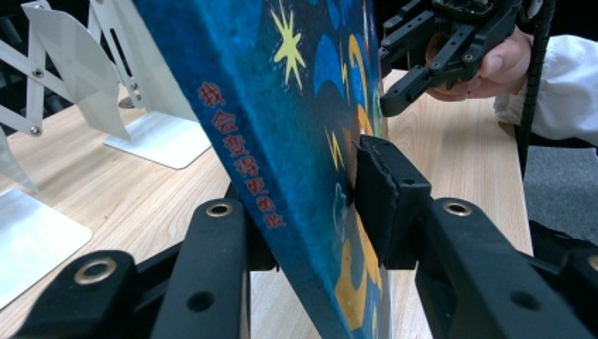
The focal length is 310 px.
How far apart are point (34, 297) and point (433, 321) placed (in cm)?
27.9

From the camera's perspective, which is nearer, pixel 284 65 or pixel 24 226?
pixel 284 65

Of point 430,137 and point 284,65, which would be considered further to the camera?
point 430,137

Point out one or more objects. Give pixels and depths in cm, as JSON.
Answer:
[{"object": "book", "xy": [282, 106], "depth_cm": 6.4}, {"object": "rack", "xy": [76, 72], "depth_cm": 30.8}]

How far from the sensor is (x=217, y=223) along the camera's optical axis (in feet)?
0.231

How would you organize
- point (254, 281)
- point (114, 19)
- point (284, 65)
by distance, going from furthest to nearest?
point (114, 19) → point (254, 281) → point (284, 65)

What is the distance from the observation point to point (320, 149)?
82 mm

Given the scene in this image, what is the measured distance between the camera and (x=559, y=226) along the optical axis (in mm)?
1107

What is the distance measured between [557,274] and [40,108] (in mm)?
428

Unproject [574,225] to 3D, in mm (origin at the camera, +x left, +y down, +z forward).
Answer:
(-1006, 202, 1109)

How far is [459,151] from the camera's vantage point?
1.123 feet

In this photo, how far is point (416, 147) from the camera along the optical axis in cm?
35.0

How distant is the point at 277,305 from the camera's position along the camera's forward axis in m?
0.212

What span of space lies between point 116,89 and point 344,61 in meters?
0.260

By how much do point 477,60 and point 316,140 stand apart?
7.92 inches

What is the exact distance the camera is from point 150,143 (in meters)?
0.369

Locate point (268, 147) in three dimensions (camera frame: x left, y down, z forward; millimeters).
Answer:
(6, -4, 56)

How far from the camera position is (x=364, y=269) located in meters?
0.118
